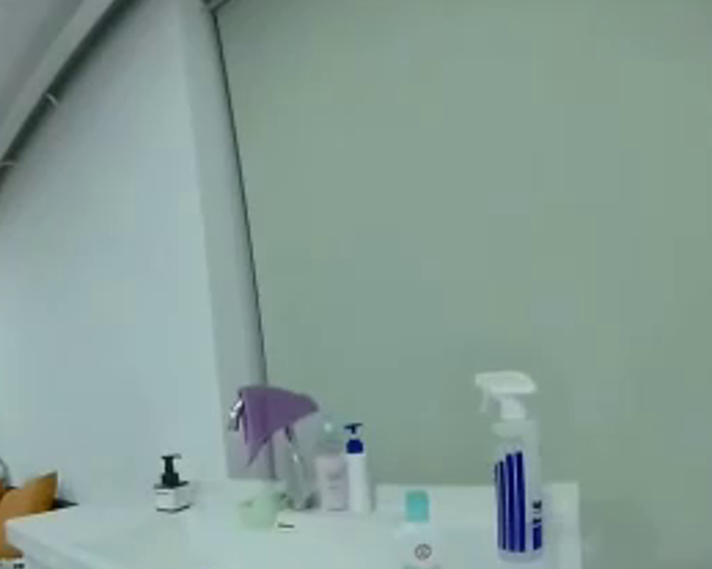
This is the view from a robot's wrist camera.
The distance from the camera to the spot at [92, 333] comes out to 1.35 m.
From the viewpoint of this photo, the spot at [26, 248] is 1.78 m away.
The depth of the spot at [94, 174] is 1.49 m.
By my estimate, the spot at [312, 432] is 0.80 m from the camera.
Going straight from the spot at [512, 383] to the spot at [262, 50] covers 1.33 m.
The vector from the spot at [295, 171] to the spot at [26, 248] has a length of 1.64 m.
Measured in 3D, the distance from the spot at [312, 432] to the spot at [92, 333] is 1.07 m.
